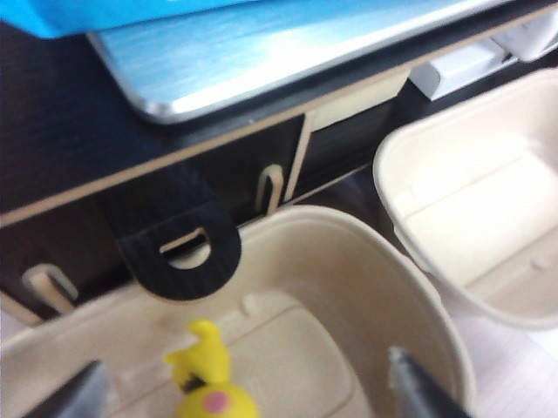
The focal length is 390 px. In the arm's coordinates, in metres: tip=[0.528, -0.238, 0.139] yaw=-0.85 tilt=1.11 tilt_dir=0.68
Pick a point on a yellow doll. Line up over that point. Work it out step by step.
Yellow doll: pixel (208, 383)
Where the gripper would land: (242, 406)
Offset right in the image ≈ -0.013 m
Offset up in the image ≈ 0.008 m
Image right, in the arm's axes = (cos(yaw), sin(yaw)) = (cos(-0.85), sin(-0.85)) = (0.660, -0.751)
Image up, in the arm's axes = (-sin(yaw), cos(yaw)) = (0.751, 0.660)
Move = offset right × image right + offset up × image up = -0.013 × (0.660, -0.751) + 0.008 × (0.751, 0.660) = (-0.003, 0.015) m
Goal = tip + move = (0.528, -0.238) + (-0.003, 0.015) = (0.525, -0.223) m
Distance to move = √((-0.003)² + 0.015²) = 0.015 m
Lined up before the move (within 0.02 m)? 0.015 < 0.02, so yes
